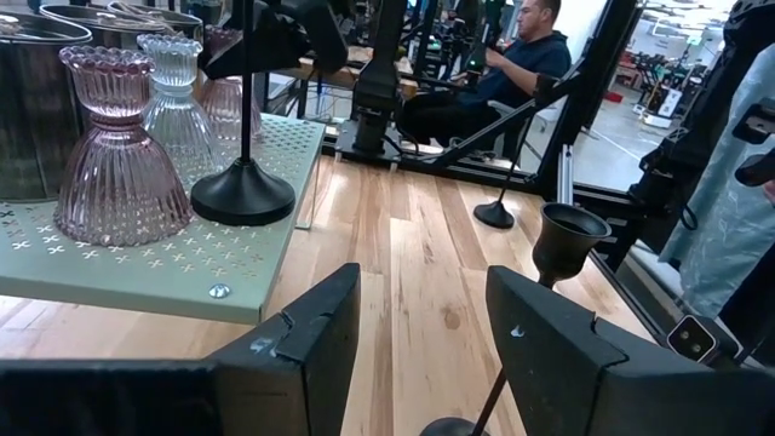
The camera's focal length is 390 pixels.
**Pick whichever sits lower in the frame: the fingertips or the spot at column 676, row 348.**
the spot at column 676, row 348

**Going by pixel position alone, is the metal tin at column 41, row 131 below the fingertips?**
no

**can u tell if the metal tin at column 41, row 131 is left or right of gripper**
left

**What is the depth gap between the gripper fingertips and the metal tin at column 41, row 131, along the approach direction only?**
0.121m

